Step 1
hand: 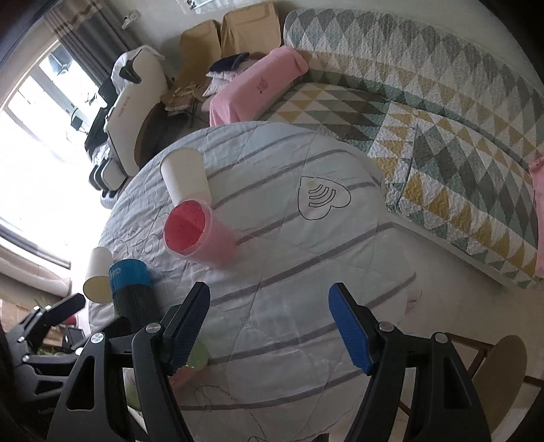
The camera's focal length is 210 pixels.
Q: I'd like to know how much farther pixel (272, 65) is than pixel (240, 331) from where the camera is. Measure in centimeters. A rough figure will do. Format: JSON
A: {"answer_cm": 55}
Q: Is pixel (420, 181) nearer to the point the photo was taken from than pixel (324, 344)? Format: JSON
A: {"answer": false}
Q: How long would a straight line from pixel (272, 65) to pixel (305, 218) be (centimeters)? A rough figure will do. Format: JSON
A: {"answer_cm": 93}
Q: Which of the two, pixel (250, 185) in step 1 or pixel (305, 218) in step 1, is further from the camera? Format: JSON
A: {"answer": "pixel (250, 185) in step 1"}
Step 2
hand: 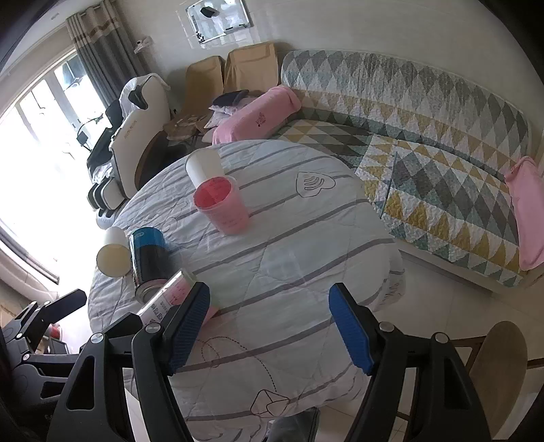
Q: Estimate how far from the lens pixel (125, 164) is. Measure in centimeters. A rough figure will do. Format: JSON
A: {"answer_cm": 131}
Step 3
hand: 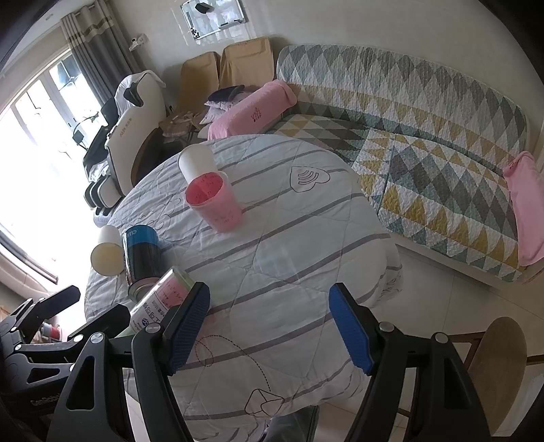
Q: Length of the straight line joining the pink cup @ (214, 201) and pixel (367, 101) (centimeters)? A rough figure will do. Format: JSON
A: {"answer_cm": 106}
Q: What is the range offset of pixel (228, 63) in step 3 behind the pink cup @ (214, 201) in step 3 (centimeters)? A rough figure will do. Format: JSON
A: {"answer_cm": 95}
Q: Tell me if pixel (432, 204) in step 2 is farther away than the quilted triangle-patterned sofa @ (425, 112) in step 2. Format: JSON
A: {"answer": false}
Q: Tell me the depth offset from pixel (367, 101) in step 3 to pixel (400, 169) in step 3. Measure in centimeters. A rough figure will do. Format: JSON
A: {"answer_cm": -15}
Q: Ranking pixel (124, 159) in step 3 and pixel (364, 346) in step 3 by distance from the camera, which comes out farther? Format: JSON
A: {"answer": "pixel (124, 159) in step 3"}
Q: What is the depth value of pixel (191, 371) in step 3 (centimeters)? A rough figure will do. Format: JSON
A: {"answer_cm": 20}
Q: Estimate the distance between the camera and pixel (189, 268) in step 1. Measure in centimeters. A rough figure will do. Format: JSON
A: {"answer_cm": 26}
